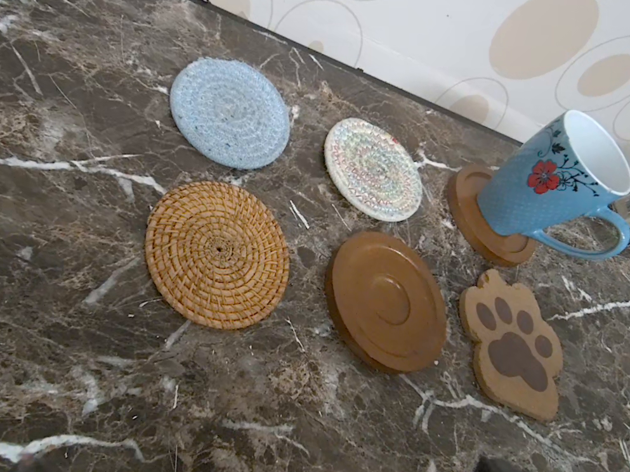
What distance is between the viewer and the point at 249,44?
0.41 m

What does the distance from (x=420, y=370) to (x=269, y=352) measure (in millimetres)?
130

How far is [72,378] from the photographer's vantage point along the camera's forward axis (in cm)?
22.0

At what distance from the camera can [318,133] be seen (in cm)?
40.7

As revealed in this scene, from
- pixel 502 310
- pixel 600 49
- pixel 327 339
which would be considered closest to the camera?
pixel 327 339

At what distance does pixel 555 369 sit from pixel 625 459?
9.9cm

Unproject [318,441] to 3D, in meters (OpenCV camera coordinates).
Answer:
(0.001, 0.126, 0.279)

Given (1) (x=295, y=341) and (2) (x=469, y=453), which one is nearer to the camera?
(1) (x=295, y=341)

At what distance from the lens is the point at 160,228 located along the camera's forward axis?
0.910 feet

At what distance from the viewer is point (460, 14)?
1.593ft

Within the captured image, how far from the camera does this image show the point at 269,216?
0.33m

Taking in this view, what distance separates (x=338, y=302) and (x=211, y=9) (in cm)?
29.5

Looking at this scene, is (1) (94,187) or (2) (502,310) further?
(2) (502,310)

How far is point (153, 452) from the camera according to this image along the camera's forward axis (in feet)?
0.74

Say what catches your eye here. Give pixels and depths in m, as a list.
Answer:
- light blue mug [547,178]: 0.397 m

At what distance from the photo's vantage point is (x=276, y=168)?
362mm

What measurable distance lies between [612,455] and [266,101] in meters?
0.43

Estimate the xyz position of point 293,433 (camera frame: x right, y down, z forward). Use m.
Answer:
(-0.016, 0.119, 0.273)
